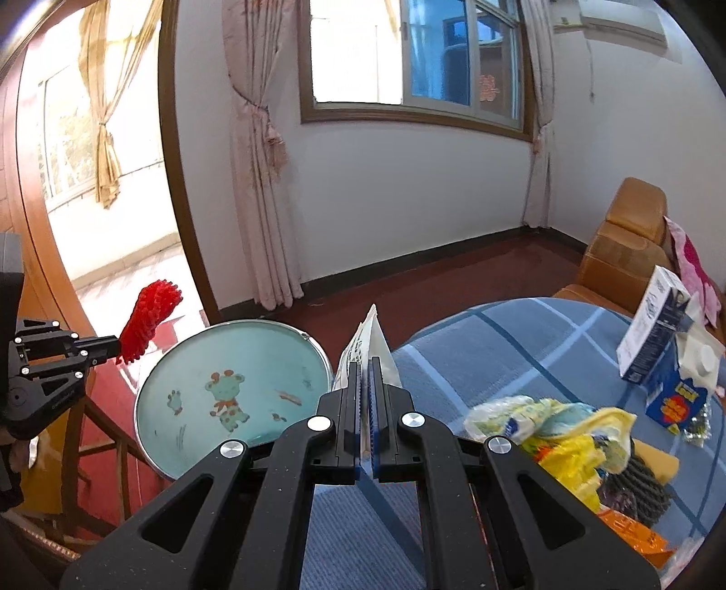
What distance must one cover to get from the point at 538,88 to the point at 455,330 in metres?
2.367

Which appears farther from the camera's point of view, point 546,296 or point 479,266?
point 479,266

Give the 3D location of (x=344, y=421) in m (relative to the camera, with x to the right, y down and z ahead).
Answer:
(-0.005, 0.039, 0.081)

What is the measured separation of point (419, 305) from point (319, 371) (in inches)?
45.71

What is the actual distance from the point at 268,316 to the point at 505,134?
193.3cm

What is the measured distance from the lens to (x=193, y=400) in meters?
0.311

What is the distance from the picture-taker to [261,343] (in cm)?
33.7

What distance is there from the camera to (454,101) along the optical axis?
1.317 m

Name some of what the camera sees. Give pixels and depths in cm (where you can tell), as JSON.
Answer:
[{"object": "red sleeve", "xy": [152, 318], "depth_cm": 16.9}, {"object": "dark net", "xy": [635, 486]}, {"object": "orange wrapper", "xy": [635, 536]}, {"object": "flat white printed wrapper", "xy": [370, 336], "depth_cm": 12.9}, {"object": "bin", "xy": [254, 363], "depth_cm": 35.6}]

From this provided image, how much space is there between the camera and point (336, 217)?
127.6 centimetres

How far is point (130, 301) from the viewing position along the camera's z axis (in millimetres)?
1532

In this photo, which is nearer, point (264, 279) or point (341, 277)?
point (264, 279)

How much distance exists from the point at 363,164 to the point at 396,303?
707 millimetres

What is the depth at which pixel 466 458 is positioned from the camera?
6.7cm

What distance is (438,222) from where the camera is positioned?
161.8cm

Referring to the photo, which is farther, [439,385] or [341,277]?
[341,277]

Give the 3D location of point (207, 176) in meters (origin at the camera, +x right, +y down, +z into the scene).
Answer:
(-0.575, -0.459, 0.880)

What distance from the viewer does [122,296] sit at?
159.0 centimetres
